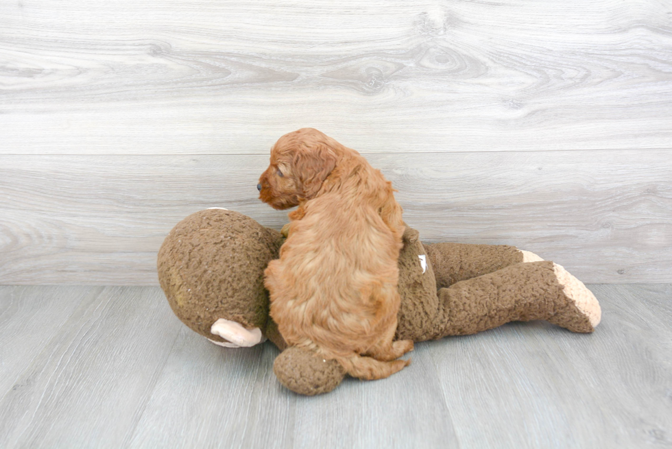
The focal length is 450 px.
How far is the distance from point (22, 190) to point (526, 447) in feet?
3.99

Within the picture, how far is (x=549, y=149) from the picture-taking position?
1046mm

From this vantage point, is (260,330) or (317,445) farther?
(260,330)

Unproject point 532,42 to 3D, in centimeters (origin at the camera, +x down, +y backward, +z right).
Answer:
(-40, -98, 43)

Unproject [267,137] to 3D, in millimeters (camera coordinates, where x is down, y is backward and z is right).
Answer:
(-200, -1023, -157)

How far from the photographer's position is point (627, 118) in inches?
40.6

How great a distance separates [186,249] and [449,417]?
54 centimetres

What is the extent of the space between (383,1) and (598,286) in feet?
2.91

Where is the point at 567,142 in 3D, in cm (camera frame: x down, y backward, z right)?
(-19, -104, 54)

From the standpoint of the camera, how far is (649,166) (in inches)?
41.8

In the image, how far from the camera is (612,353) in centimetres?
88

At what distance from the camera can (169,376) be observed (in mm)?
844

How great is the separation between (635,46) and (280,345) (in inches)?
39.5

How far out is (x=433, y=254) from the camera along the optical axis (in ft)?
3.41

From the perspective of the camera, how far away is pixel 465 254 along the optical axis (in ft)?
3.40

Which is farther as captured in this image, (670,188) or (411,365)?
(670,188)

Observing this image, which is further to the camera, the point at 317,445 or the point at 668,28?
the point at 668,28

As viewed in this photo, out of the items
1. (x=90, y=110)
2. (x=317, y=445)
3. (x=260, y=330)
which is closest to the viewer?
(x=317, y=445)

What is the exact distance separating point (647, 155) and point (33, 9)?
1.44 metres

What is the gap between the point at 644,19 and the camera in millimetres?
976

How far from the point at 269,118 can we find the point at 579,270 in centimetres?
87

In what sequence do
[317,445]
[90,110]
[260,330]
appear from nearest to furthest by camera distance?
[317,445]
[260,330]
[90,110]

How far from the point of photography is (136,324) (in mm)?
1018
